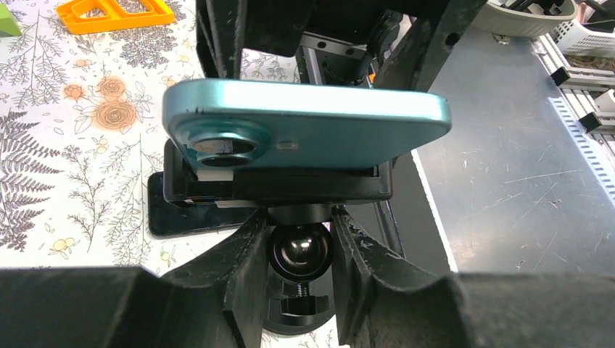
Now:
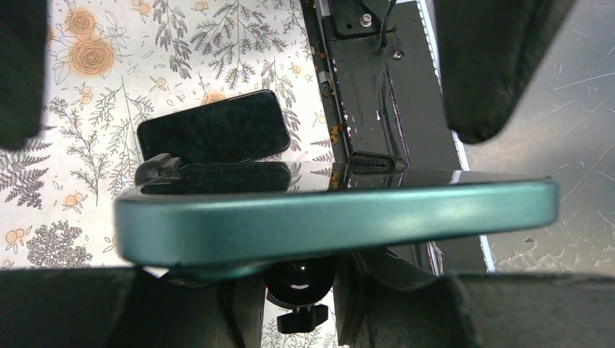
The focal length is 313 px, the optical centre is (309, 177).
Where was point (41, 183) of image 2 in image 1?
[31, 225]
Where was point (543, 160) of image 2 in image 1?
[508, 239]
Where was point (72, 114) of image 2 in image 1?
[83, 161]
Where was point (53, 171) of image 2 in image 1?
[48, 213]
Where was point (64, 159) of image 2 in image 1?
[63, 203]
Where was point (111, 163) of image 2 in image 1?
[113, 210]
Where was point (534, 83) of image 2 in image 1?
[491, 176]
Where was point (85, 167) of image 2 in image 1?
[85, 212]
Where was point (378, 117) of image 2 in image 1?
hidden
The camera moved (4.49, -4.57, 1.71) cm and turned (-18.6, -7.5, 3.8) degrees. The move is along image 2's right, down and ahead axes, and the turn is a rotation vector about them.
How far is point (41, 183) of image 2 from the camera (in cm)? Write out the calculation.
In image 1: (31, 225)
Lens distortion: small
Corrected for the turn = (31, 225) rotated by (18.6, 7.5, -3.8) degrees = (98, 138)
Disparity in x = 98 - 41 = 57 px
Pixels from centre = 98 - 309 = -211 px
Depth = (focal length * move right - pixels from centre * move ahead) / disparity = (313 * 4.49 - (-211) * 1.71) / 57 = (1405.37 - (-360.81)) / 57 = 1766.18 / 57 = 31.0 cm
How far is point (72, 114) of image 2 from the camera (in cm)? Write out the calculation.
In image 1: (83, 161)
Lens distortion: small
Corrected for the turn = (83, 161) rotated by (18.6, 7.5, -3.8) degrees = (125, 73)
Disparity in x = 125 - 72 = 53 px
Pixels from centre = 125 - 309 = -184 px
Depth = (focal length * move right - pixels from centre * move ahead) / disparity = (313 * 4.49 - (-184) * 1.71) / 53 = (1405.37 - (-314.64)) / 53 = 1720.01 / 53 = 32.5 cm
